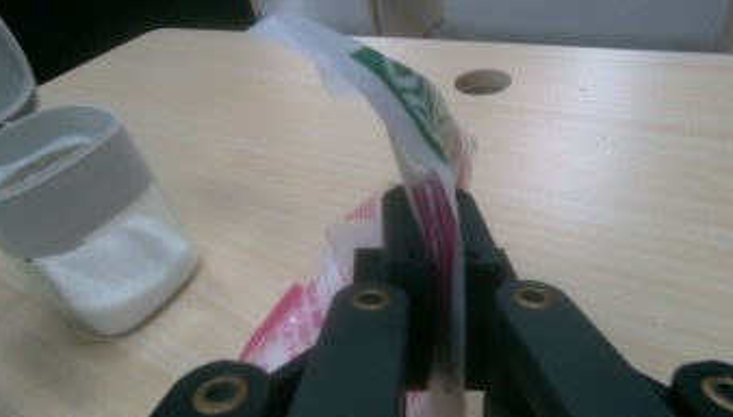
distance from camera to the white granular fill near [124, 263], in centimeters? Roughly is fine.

25 centimeters

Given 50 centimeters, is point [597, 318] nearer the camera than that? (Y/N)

Y

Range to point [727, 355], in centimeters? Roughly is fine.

20 centimeters

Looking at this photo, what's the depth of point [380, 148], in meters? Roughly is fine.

0.36 meters

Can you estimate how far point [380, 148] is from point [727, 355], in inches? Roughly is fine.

10 inches

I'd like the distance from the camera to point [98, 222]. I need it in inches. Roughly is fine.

9 inches

